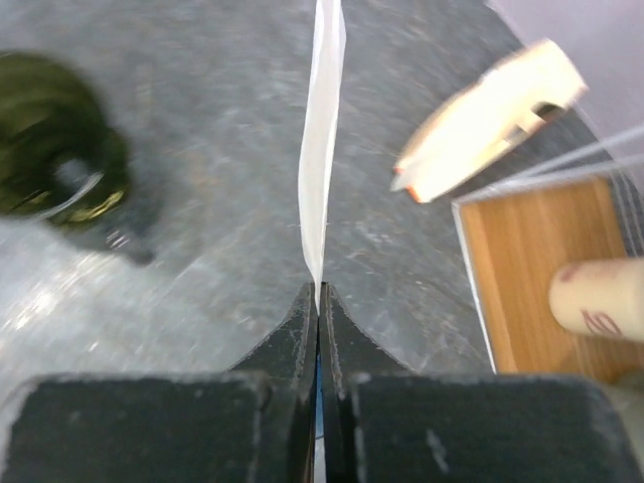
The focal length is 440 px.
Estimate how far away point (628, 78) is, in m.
0.457
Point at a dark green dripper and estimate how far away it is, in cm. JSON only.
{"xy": [25, 151], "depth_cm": 30.6}
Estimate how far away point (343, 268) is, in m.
0.453
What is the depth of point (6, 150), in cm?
29.5
